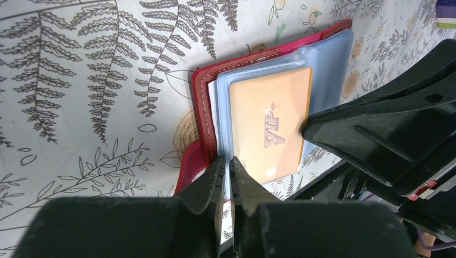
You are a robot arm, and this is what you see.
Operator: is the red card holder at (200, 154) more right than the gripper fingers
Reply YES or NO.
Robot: NO
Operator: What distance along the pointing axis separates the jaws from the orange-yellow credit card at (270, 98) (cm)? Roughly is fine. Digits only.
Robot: 2
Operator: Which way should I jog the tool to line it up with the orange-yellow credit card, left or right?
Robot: right
